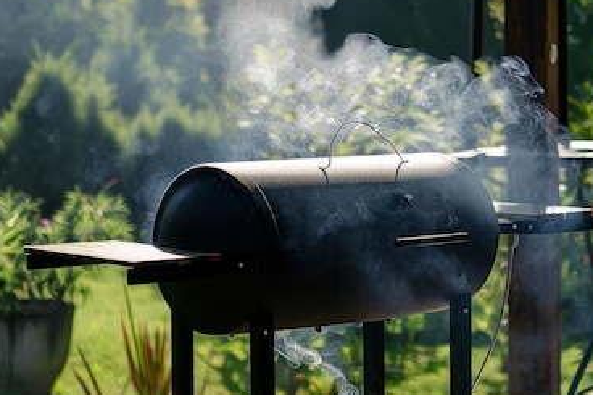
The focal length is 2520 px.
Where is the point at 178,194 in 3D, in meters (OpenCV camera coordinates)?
(-0.25, -0.01, 5.31)

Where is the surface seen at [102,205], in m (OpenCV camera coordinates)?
(-0.72, 0.03, 9.31)

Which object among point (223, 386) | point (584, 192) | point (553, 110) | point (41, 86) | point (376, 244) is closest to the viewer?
point (376, 244)

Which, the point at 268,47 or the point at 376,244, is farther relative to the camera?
the point at 268,47

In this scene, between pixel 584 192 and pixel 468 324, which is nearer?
pixel 468 324

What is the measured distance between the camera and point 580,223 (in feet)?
19.2

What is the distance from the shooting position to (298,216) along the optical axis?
16.7ft

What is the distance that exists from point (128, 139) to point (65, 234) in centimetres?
472

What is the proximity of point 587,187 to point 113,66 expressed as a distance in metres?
3.94

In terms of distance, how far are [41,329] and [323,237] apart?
360 cm

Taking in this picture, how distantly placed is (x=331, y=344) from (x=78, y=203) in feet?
4.66

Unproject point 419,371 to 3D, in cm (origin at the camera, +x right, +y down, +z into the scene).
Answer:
(49, 69, 1005)

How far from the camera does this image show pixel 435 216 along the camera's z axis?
5.49m

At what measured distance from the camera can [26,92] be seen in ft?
43.1

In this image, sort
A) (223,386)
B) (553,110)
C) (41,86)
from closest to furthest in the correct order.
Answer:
1. (553,110)
2. (223,386)
3. (41,86)

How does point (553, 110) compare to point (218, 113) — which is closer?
point (553, 110)

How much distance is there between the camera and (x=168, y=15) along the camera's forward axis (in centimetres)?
1626

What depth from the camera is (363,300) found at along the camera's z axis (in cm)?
534

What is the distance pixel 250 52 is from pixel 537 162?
14.7ft

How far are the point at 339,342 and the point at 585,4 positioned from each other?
175 inches

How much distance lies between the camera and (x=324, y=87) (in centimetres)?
814

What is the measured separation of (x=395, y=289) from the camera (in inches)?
213

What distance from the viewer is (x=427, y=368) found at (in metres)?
10.2
